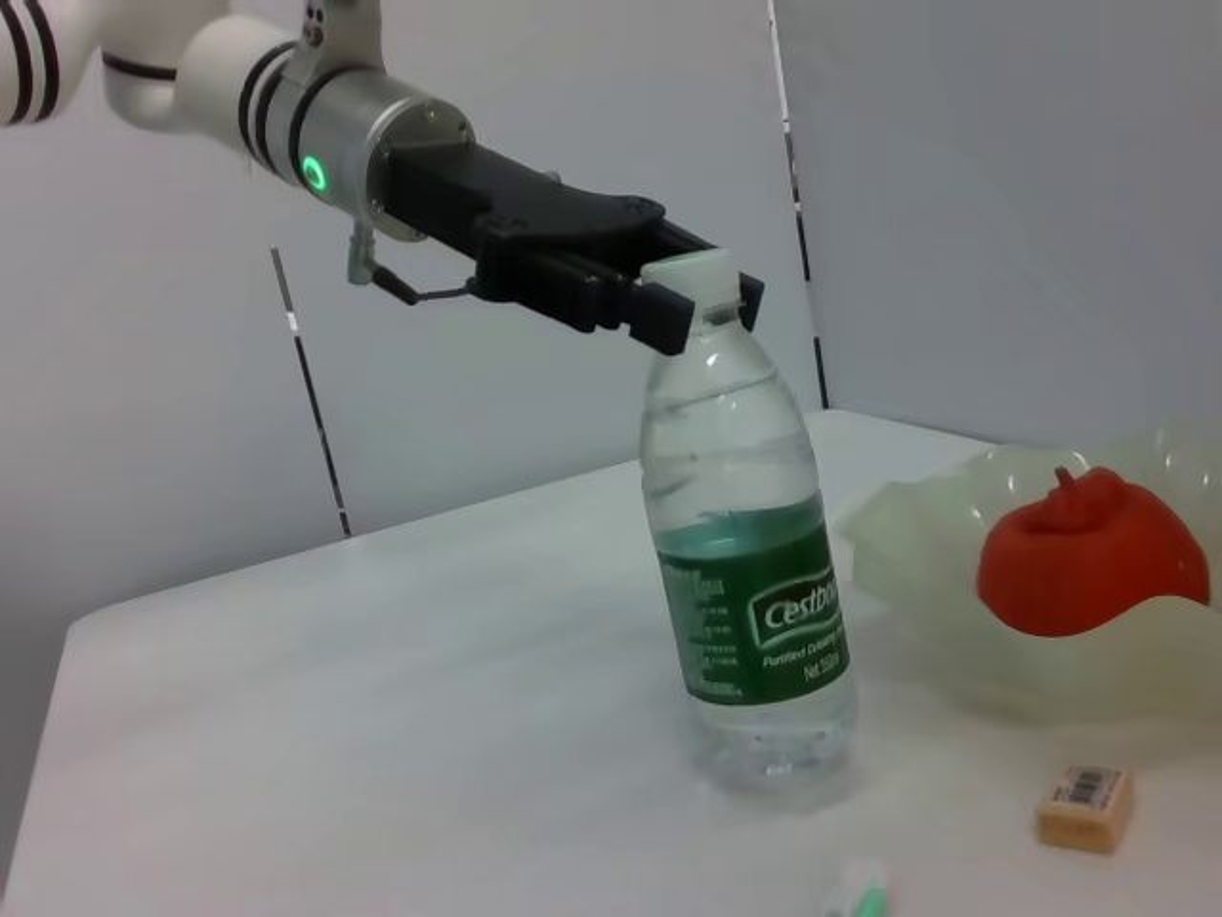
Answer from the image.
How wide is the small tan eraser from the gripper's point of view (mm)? Around 27 mm
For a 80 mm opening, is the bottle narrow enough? Yes
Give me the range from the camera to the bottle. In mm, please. Around 383 mm
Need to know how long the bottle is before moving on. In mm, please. Around 193 mm
